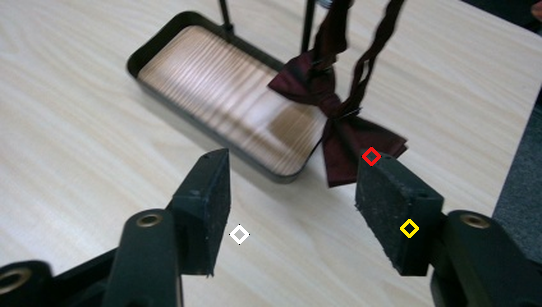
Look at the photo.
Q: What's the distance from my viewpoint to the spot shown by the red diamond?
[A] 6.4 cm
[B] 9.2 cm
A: B
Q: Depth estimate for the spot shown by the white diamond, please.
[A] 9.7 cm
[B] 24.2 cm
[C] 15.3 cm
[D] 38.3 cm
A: B
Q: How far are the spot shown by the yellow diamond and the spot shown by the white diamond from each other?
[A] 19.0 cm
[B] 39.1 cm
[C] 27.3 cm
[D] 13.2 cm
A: A
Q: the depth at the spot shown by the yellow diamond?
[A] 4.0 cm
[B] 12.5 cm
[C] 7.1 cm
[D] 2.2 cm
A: C
